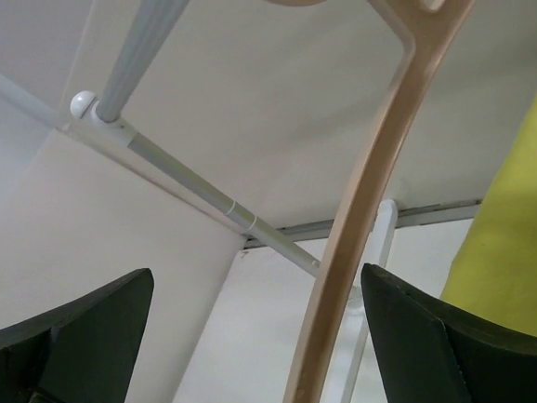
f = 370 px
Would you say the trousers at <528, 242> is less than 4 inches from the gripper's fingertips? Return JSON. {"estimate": false}
